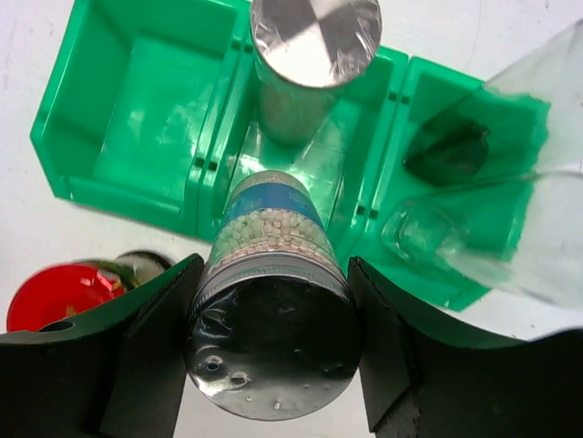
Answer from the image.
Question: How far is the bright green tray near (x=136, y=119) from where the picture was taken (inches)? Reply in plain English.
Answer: 12.8 in, roughly.

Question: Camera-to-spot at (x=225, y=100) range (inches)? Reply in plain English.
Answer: 10.1 in.

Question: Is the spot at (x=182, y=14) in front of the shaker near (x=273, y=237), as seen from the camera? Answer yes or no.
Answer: no

